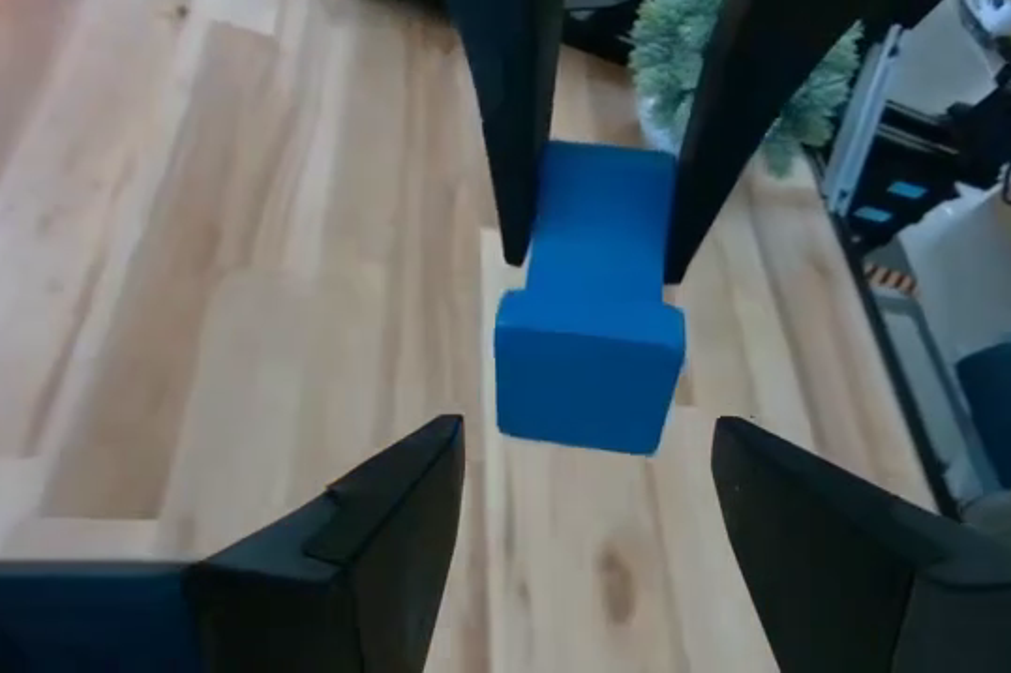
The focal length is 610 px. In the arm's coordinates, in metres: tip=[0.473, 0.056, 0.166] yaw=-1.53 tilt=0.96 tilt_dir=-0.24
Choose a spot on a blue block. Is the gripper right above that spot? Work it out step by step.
Blue block: at (588, 327)
Where the gripper would land: (412, 602)
Gap right in the image ≈ -0.011 m, after correcting for the viewing angle (in raw pixels, the point is right of the landing spot)
Gap up in the image ≈ 0.011 m
Image right, in the arm's axes = (cos(yaw), sin(yaw)) = (cos(-1.53), sin(-1.53)) = (0.041, -0.999)
Image up, in the arm's axes = (-sin(yaw), cos(yaw)) = (0.999, 0.041)
Move = gap right × image right + gap up × image up = -0.011 × (0.041, -0.999) + 0.011 × (0.999, 0.041) = (0.011, 0.011) m
New position = tip + move = (0.473, 0.056) + (0.011, 0.011) = (0.484, 0.067) m
Length of the move = √(0.011² + 0.011²) = 0.016 m
Lined up (within 0.02 m)? 0.016 < 0.02, so yes
